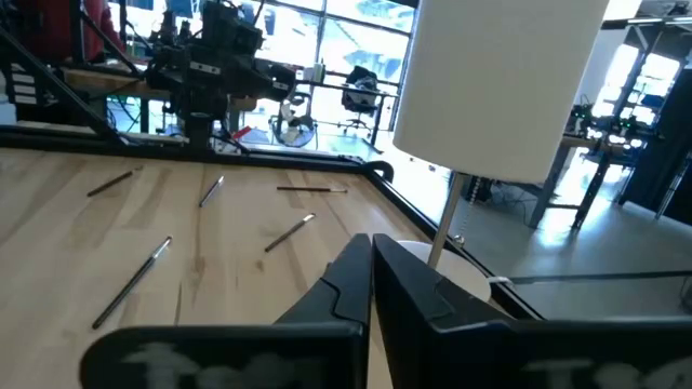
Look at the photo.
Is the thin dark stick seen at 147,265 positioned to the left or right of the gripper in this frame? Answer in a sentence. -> With respect to the fingers, the thin dark stick seen at 147,265 is located on the left.
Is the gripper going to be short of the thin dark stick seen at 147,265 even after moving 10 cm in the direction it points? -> yes
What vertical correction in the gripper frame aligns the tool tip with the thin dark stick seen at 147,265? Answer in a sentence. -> For the arm to point straight at the thin dark stick seen at 147,265, its up/down shift in the end effector's frame is 14.6 cm down.
